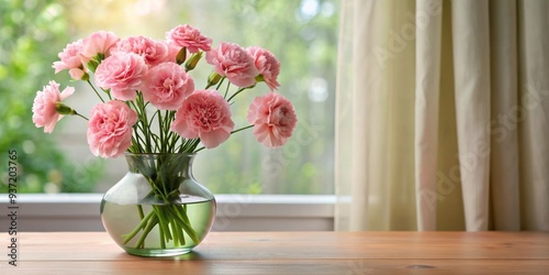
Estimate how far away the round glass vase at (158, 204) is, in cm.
114.2
